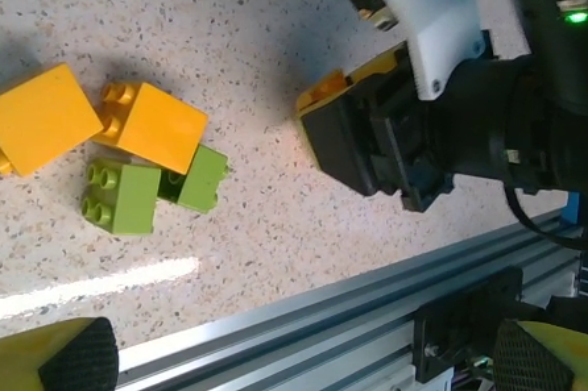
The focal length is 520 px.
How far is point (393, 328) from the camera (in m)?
0.44
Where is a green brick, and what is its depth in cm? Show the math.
Pixel: (194, 190)
Edges: (183, 206), (204, 146)
Span in pixels = sqrt((204 - 183)^2 + (206 - 146)^2) = 64 px
Real span ≈ 3.1 cm
Depth = focal length * real span / span in pixels = 520 * 3.1 / 64 = 25.2 cm
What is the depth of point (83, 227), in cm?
24.8
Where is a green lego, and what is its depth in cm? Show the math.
Pixel: (117, 204)
Edges: (114, 233), (125, 163)
Span in pixels = sqrt((125 - 114)^2 + (233 - 163)^2) = 71 px
Real span ≈ 3.2 cm
Depth = focal length * real span / span in pixels = 520 * 3.2 / 71 = 23.4 cm
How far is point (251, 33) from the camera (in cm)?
30.4
